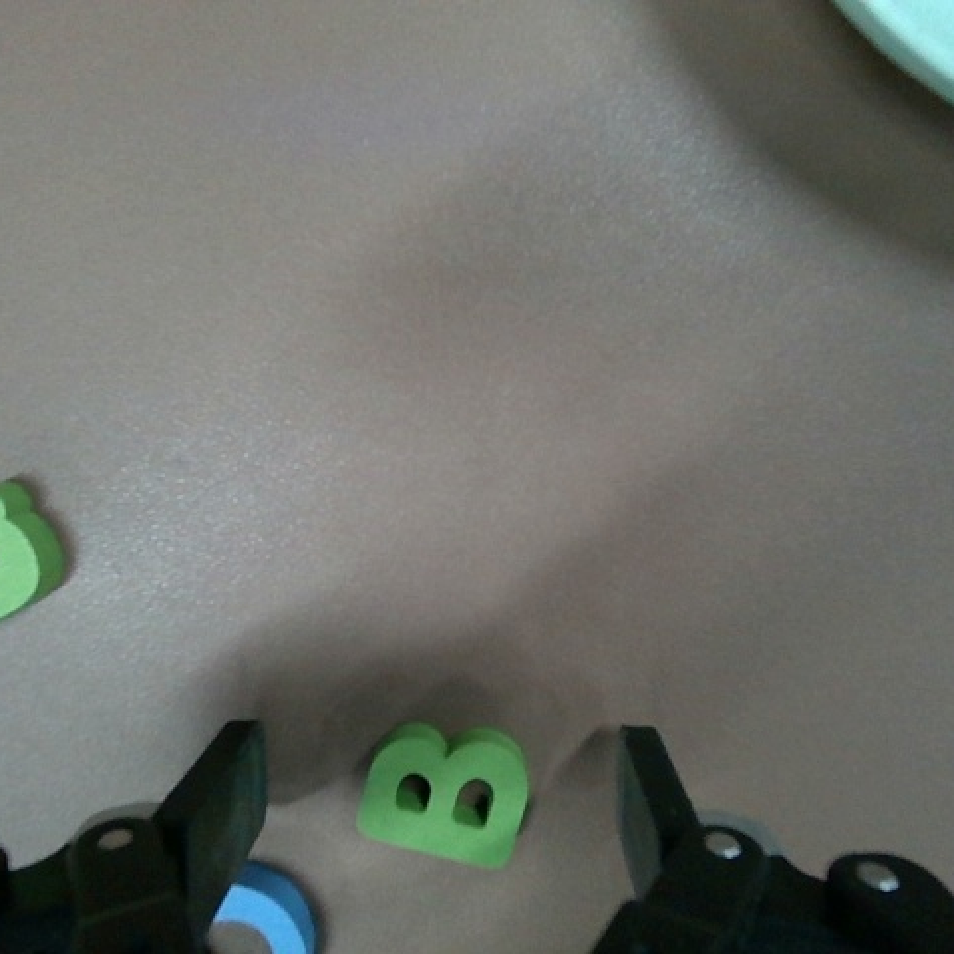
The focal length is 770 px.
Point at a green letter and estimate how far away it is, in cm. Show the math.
Position in the image: (414, 809)
Edge pixels: (370, 769), (523, 807)
Size in the image = sqrt((523 - 370)^2 + (807 - 769)^2) = 158 px
Real size: about 3.0 cm
Depth = focal length * real size / size in the image = 770 * 3.0 / 158 = 14.6 cm
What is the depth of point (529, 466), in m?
0.149
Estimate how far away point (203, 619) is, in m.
0.151
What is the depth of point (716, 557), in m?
0.151
